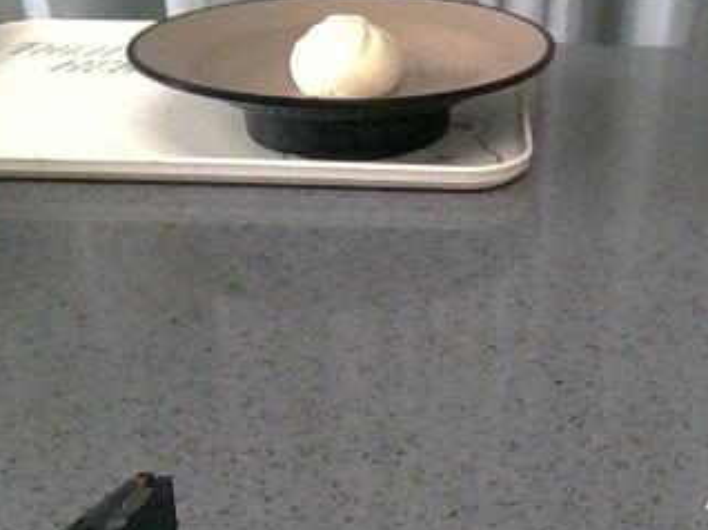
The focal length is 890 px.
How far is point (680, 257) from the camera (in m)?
0.380
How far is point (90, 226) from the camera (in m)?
0.394
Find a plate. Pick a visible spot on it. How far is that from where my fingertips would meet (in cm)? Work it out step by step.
Where the fingertips would meet: pixel (513, 501), depth ~ 10.0 cm
Plate: pixel (466, 47), depth ~ 52.7 cm
Forward = object depth - fingertip depth = 52.7 - 10.0 = 42.7 cm
Right of the fingertips ~ 0.6 cm
Down from the fingertips ~ -17.4 cm
Distance = sqrt(forward**2 + right**2 + down**2) = sqrt(42.7**2 + 0.6**2 + (-17.4)**2) = 46.1 cm
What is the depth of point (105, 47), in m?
0.638
